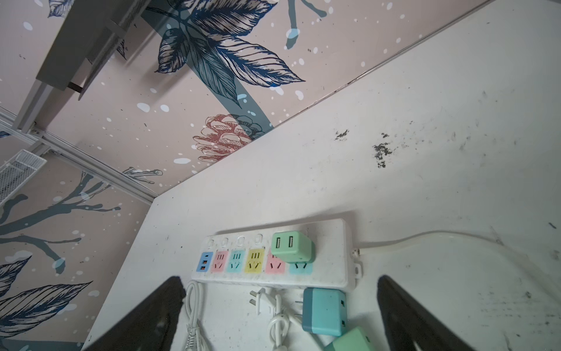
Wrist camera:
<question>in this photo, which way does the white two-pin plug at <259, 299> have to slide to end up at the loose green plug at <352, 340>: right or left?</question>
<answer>Right.</answer>
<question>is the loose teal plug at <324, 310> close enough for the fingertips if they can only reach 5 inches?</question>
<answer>No.</answer>
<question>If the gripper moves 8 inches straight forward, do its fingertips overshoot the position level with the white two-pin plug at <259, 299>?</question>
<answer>Yes.</answer>
